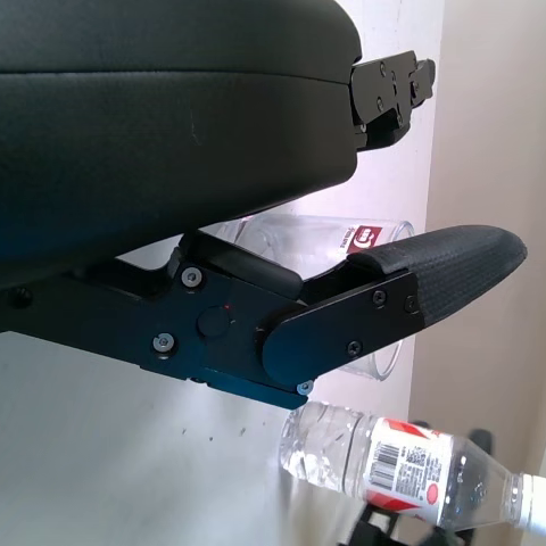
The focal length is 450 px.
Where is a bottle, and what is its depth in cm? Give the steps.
Location: (407, 465)
Edges: (407, 514), (432, 430)
Size in the image = √((432 - 407)² + (514 - 430)²) = 88 px
Physical size ≈ 5.6 cm
Distance = focal length × physical size / size in the image = 450 × 5.6 / 88 = 28.6 cm
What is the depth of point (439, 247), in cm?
11.1
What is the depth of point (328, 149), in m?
0.092
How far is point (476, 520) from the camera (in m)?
0.285
